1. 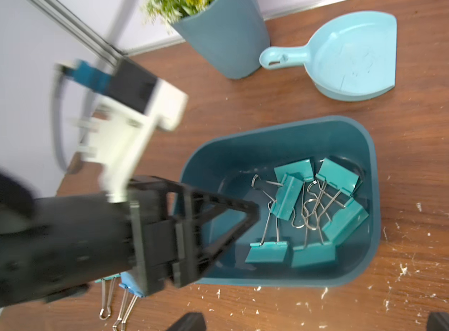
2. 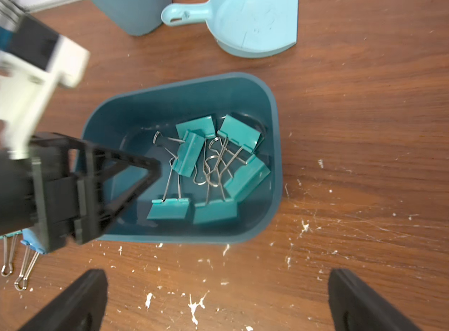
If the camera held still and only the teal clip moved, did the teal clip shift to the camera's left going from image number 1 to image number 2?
yes
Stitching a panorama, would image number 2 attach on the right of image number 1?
yes
